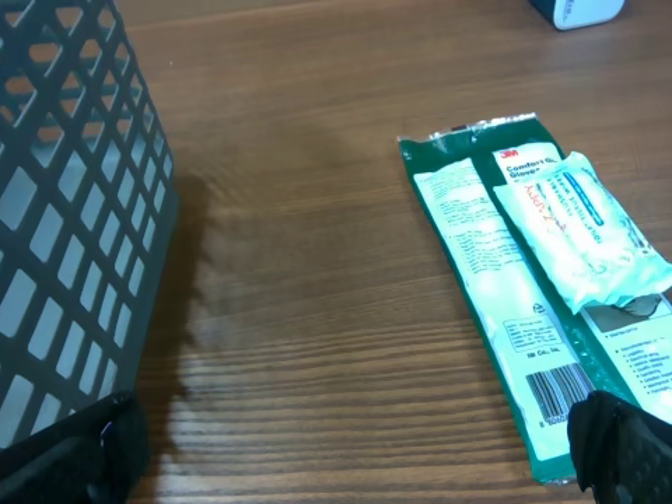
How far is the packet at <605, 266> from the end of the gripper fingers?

I estimate 10.0 inches.

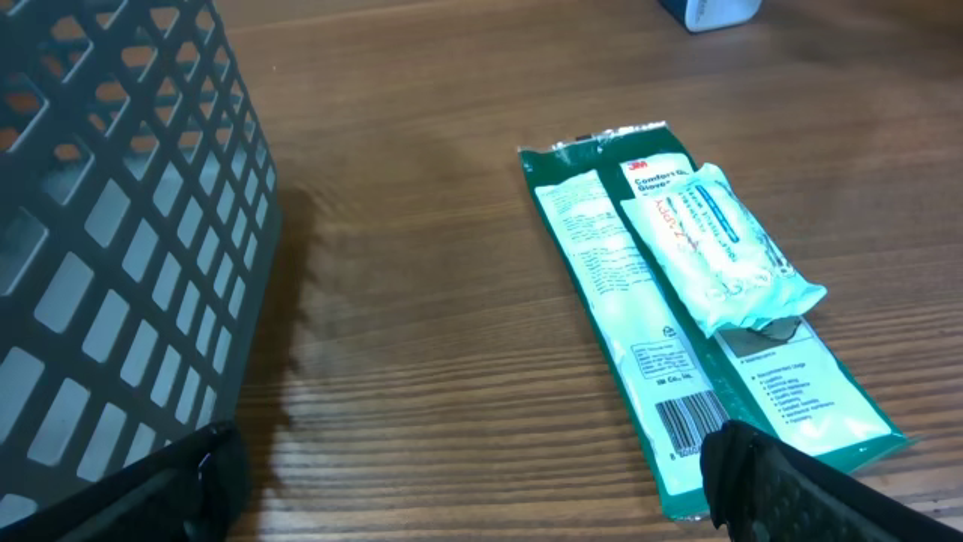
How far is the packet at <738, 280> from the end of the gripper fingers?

I estimate 10.1 inches.

